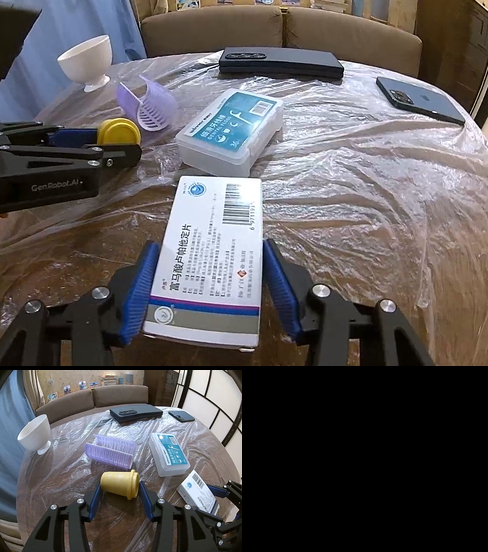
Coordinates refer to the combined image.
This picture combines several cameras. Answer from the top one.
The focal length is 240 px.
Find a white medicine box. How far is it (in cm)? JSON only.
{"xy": [210, 257], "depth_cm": 10.9}
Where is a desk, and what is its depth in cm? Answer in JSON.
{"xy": [75, 266], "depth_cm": 13.7}
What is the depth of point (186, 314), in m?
0.092
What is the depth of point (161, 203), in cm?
16.2
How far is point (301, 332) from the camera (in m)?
0.061
